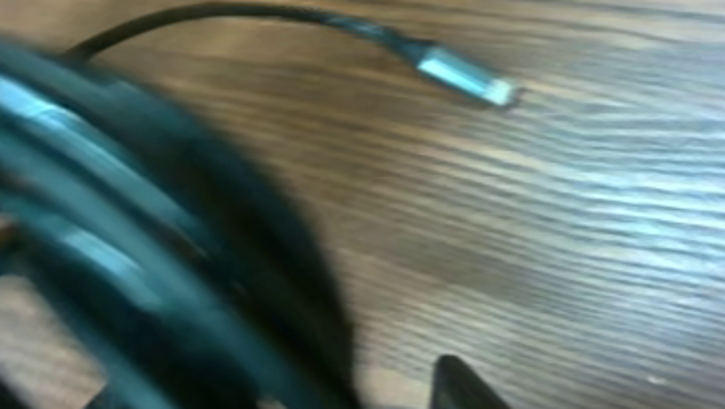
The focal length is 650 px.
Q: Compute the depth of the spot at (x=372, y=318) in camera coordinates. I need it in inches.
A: about 8.3 inches
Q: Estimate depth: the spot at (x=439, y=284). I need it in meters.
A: about 0.201 meters
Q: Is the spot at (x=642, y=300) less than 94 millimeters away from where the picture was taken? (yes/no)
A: no
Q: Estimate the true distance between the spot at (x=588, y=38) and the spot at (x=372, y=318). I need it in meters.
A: about 0.108 meters
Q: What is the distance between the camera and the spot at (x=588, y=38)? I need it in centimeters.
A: about 19.1 centimeters
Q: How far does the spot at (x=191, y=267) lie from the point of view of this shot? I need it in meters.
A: about 0.066 meters
